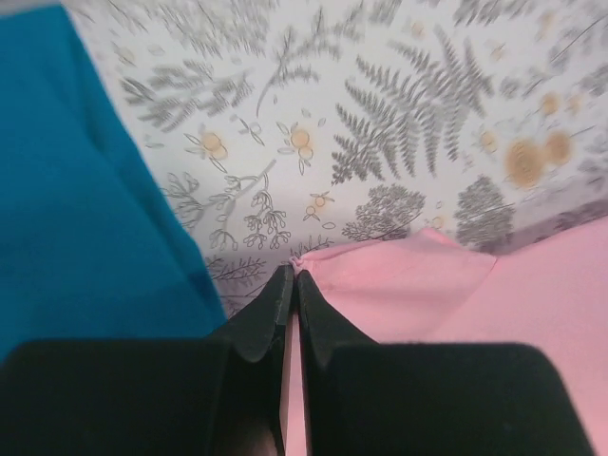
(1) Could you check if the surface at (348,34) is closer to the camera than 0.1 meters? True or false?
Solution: False.
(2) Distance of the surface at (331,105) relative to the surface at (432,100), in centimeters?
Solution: About 8.2 centimeters.
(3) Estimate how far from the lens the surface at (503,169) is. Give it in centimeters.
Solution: Somewhere near 29.7 centimeters.
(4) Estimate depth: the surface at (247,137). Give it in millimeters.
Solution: The surface at (247,137) sits about 236 millimeters away.
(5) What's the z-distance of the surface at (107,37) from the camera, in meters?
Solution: Its depth is about 0.211 meters.
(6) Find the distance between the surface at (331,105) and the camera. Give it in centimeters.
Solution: I'd estimate 25.2 centimeters.
